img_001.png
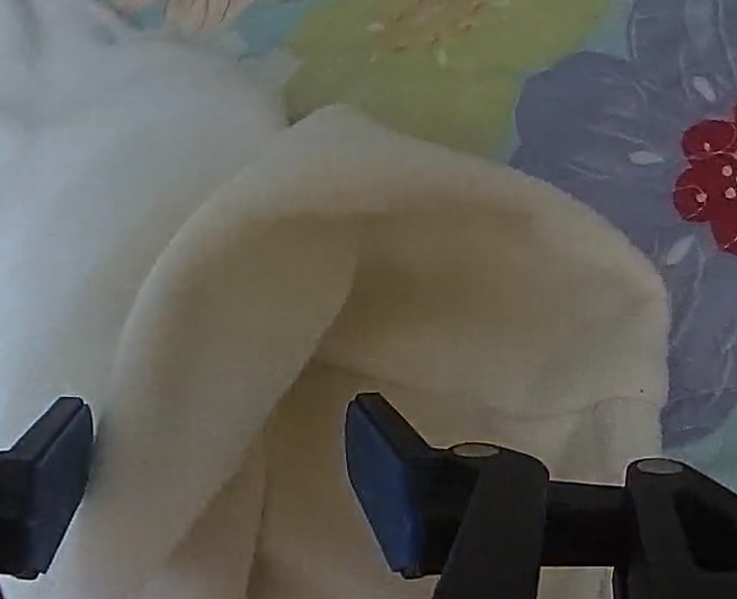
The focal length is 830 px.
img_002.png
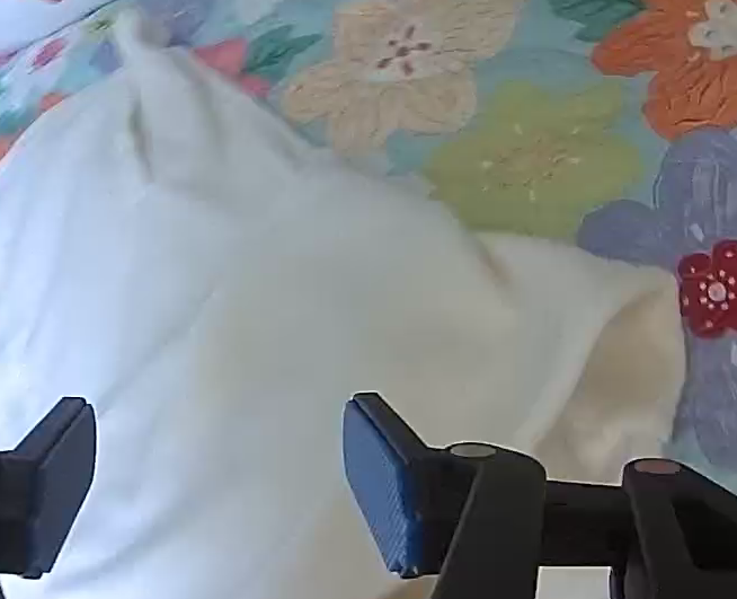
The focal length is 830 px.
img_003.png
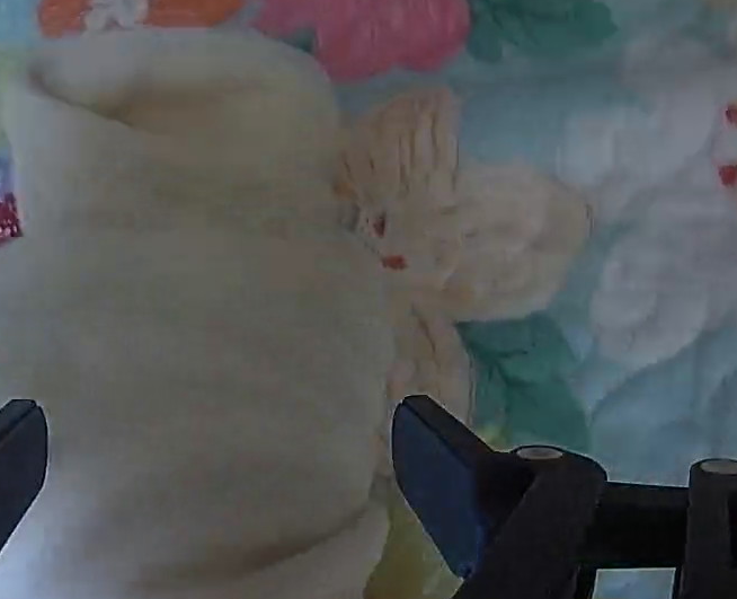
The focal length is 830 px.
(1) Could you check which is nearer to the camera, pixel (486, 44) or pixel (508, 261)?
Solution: pixel (508, 261)
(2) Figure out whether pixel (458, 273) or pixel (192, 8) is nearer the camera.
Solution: pixel (458, 273)
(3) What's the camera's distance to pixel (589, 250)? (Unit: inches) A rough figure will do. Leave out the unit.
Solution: 10
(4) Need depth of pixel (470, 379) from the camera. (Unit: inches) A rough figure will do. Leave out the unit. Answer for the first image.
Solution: 6
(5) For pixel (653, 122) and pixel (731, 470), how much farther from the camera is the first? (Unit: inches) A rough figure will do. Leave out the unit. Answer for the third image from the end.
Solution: 2
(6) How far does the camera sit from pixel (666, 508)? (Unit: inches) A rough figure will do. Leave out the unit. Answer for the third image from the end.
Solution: 3
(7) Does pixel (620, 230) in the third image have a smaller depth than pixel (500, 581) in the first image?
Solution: no
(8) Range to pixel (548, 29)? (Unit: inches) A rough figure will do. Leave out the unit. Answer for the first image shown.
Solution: 10
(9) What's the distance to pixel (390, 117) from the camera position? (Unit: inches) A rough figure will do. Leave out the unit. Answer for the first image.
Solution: 11
